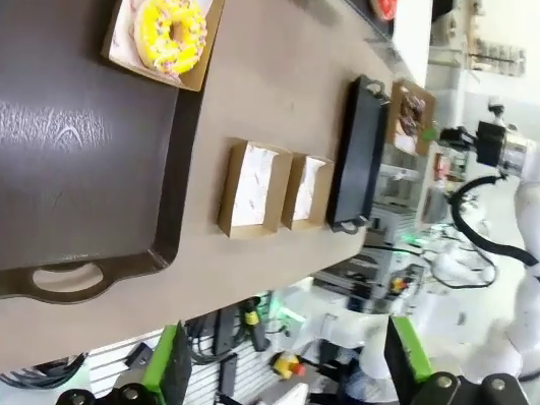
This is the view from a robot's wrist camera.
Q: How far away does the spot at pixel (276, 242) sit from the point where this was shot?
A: 0.691 meters
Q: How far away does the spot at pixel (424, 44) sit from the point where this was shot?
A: 1.481 meters
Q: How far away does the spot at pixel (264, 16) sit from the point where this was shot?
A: 0.520 meters
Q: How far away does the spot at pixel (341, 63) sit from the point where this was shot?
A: 0.761 meters
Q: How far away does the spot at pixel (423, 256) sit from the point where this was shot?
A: 2.628 meters
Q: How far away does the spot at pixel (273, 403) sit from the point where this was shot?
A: 1.103 meters
